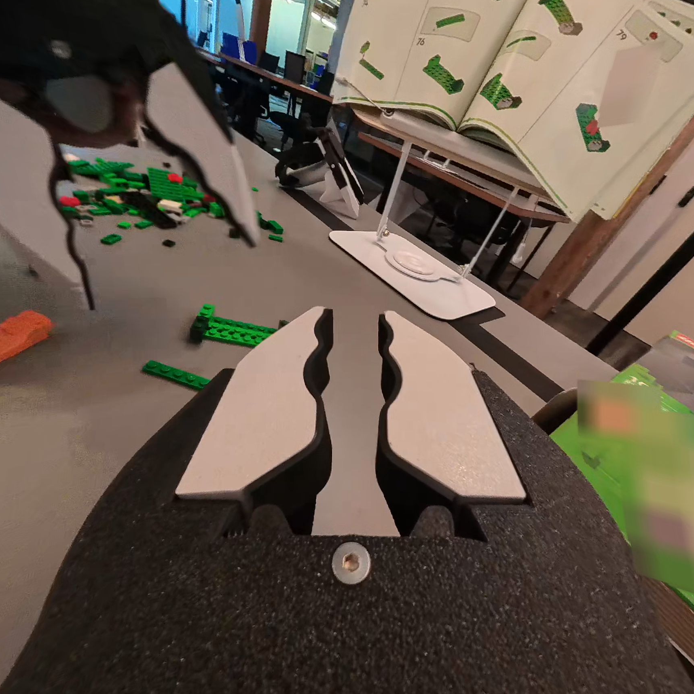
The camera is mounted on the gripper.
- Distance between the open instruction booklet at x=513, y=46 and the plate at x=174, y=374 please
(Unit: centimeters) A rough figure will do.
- The real-world distance between the open instruction booklet at x=513, y=46 and the plate at x=174, y=374 is approximately 41 cm.
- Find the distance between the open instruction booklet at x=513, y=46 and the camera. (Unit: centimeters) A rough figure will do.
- From the lens, the open instruction booklet at x=513, y=46 is about 30 cm away.
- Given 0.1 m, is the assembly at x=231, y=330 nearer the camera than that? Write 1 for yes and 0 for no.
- 0
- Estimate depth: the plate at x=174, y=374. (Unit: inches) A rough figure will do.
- From the lens, the plate at x=174, y=374 is about 8 in away.
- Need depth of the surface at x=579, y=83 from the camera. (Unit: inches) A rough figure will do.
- In camera coordinates, the surface at x=579, y=83 has a depth of 12 in.
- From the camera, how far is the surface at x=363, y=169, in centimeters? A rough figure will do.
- The distance between the lens and the surface at x=363, y=169 is 436 cm.
